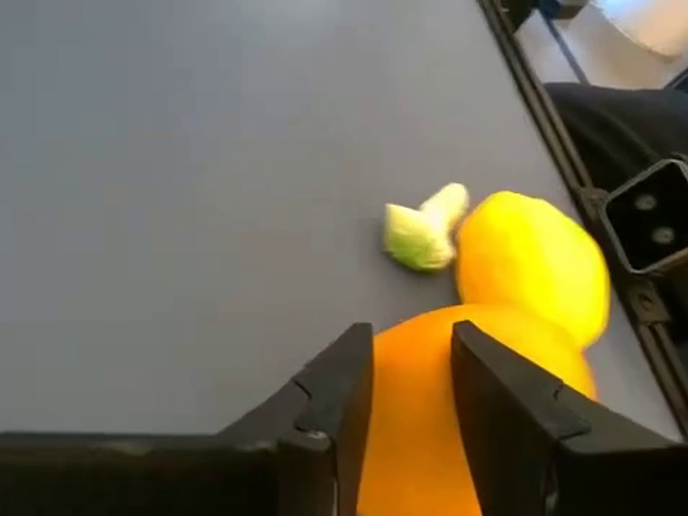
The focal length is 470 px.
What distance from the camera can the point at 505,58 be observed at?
236 millimetres

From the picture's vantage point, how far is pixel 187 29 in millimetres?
168

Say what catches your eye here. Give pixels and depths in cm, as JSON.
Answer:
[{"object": "lemon", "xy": [535, 268], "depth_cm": 13.6}]

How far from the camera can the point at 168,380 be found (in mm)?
118

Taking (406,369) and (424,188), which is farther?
(424,188)

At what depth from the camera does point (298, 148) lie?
16.4 cm

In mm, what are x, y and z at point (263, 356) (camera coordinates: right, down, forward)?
(-22, 27, 129)

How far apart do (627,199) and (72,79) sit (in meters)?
0.223

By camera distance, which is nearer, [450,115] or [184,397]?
[184,397]

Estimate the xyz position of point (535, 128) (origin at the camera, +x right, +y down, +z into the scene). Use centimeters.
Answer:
(9.2, -6.2, 22.0)

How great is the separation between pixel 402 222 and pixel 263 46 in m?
0.088

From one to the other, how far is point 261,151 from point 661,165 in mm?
175

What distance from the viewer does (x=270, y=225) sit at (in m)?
0.147

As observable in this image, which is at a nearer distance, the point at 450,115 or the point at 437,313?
the point at 437,313

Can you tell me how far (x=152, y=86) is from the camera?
153 millimetres

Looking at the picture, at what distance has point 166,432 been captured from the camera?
113mm

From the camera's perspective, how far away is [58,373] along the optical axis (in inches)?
4.37

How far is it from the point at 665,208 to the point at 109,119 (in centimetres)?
21.9
